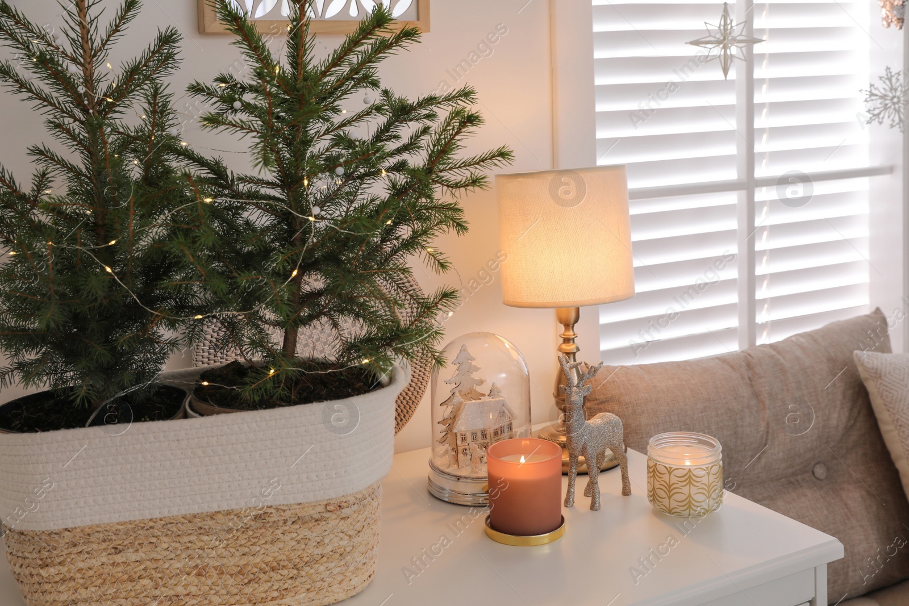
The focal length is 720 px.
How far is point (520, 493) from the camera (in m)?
0.923
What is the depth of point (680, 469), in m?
0.991
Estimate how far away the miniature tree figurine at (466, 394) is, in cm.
107.3
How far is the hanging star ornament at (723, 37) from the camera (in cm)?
152.5
